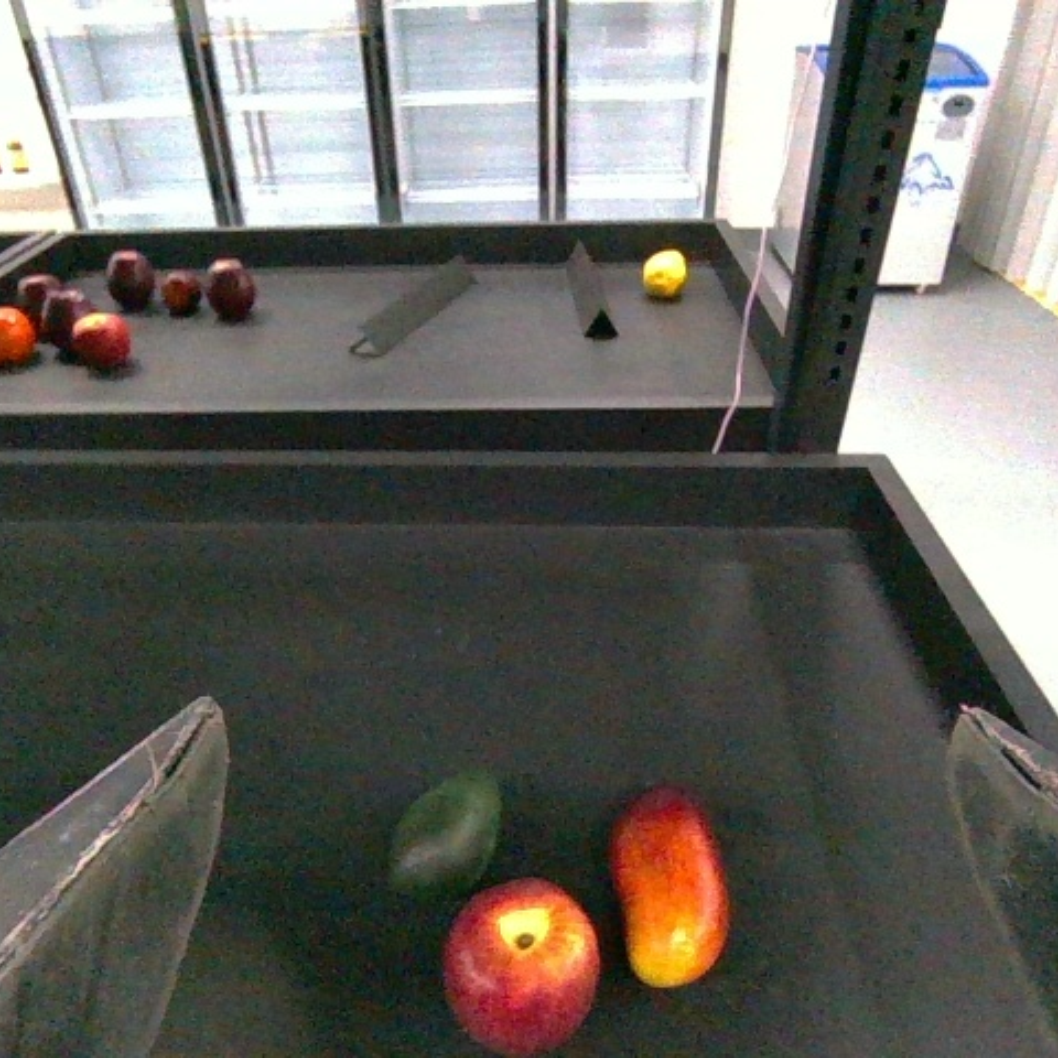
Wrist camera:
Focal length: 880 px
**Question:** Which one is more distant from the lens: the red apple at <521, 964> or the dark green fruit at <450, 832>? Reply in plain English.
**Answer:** Measured from the camera, the farther of the red apple at <521, 964> and the dark green fruit at <450, 832> is the dark green fruit.

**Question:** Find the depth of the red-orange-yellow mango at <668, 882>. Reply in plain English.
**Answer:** The red-orange-yellow mango at <668, 882> sits 48.5 cm from the camera.

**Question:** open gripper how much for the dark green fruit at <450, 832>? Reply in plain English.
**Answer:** The dark green fruit at <450, 832> measures 6.2 cm across.

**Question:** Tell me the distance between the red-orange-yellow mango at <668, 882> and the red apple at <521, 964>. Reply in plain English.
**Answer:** The Euclidean distance from the red-orange-yellow mango at <668, 882> to the red apple at <521, 964> measures 9.8 cm.

